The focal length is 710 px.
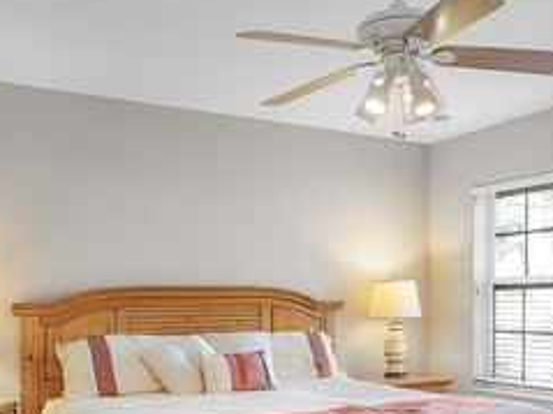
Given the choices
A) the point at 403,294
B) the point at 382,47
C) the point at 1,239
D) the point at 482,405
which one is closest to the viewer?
the point at 382,47

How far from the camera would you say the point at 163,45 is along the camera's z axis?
11.7ft

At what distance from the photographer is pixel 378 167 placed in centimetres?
542

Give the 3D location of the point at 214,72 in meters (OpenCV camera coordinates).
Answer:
(-0.31, -0.70, 3.96)

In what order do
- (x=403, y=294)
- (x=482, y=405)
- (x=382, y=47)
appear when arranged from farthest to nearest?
1. (x=403, y=294)
2. (x=482, y=405)
3. (x=382, y=47)

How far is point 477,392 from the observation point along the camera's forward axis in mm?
4985

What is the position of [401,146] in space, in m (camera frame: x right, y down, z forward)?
(1.00, -0.45, 5.58)

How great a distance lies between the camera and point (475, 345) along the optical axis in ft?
16.6

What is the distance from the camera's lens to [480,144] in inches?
202

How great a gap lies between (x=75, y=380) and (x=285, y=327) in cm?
149

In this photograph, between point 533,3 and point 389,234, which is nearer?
point 533,3

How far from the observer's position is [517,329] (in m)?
4.82

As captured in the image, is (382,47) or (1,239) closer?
(382,47)

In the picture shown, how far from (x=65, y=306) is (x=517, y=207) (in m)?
3.07

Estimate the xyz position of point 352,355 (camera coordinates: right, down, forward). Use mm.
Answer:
(583, 1117, 5159)

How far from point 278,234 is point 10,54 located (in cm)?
203

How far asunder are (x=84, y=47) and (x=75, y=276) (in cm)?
138

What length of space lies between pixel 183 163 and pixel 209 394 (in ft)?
5.24

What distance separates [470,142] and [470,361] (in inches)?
64.3

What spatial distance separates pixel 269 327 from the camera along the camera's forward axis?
4.73 metres

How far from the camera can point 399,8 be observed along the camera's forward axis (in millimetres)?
2521

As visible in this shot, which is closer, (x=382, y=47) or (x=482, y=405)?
(x=382, y=47)

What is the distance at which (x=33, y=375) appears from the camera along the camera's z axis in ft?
13.3
